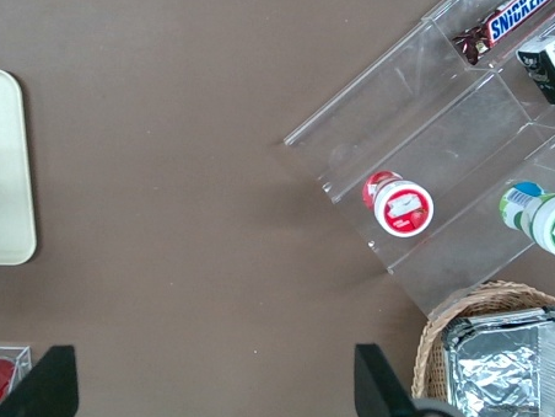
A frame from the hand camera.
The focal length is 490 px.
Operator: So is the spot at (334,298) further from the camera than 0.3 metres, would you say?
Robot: yep
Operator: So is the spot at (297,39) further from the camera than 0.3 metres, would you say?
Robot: yep
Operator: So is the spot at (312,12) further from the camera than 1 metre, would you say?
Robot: nope
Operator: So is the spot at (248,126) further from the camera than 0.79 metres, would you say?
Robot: nope
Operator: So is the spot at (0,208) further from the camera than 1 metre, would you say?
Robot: nope
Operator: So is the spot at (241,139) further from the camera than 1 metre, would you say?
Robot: nope
